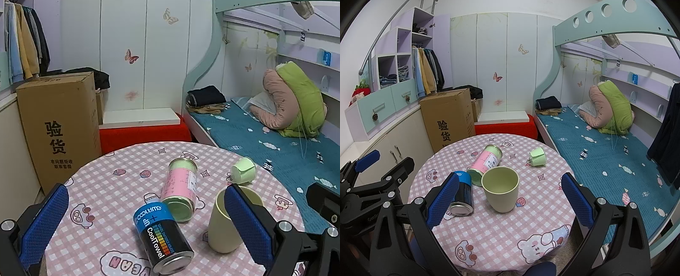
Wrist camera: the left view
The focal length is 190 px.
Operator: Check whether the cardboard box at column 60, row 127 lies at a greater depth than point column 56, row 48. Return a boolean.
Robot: false
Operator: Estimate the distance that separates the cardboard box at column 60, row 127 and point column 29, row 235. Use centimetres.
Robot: I'd say 112.6 cm.
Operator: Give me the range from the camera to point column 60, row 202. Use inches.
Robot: Maybe 3.6 in.
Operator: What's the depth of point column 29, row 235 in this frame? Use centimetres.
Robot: It's 5.8 cm away.
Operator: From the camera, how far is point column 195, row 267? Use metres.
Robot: 0.273 m.
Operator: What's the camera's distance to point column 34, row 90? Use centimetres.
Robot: Approximately 87.3 cm.
